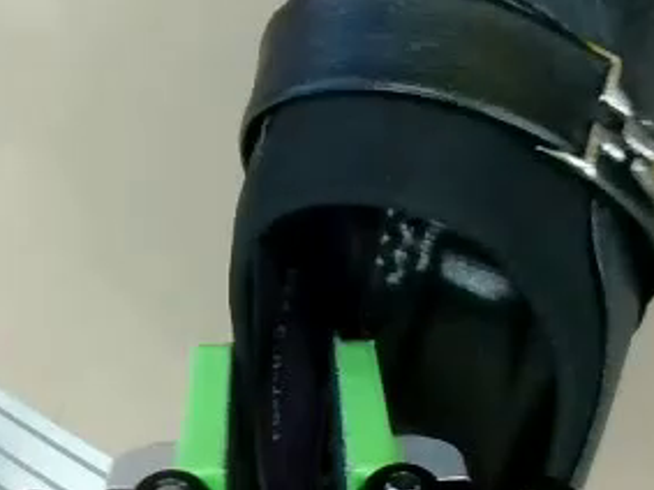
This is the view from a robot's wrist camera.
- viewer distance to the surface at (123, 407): 28 cm.
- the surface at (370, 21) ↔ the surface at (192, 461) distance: 7 cm.
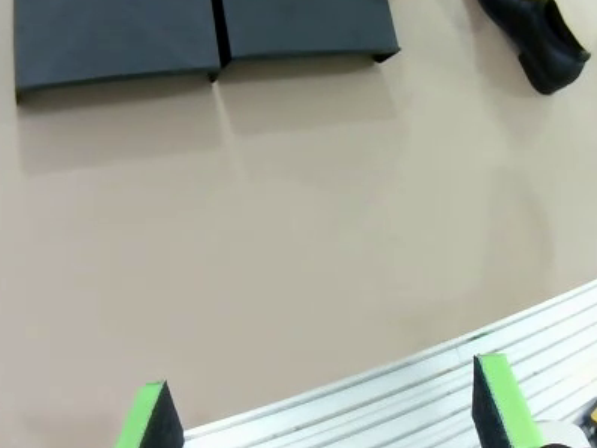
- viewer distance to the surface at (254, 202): 58 cm.
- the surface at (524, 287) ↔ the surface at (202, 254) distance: 41 cm.
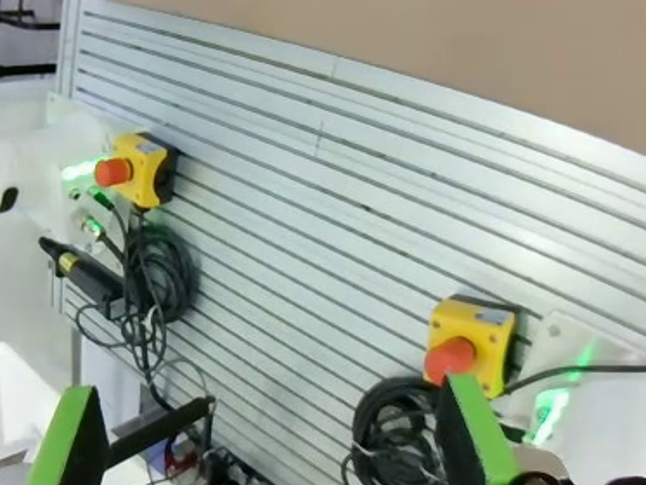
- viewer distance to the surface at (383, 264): 68 cm.
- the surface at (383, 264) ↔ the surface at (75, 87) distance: 58 cm.
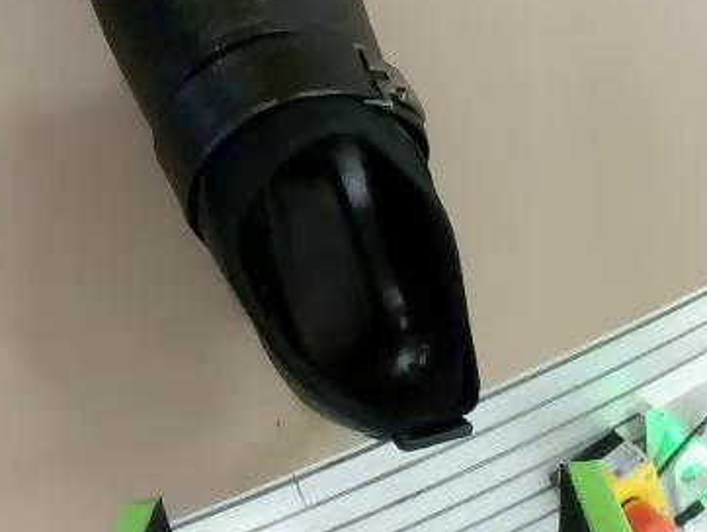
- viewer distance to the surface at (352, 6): 21 cm.
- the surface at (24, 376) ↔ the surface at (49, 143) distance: 10 cm.
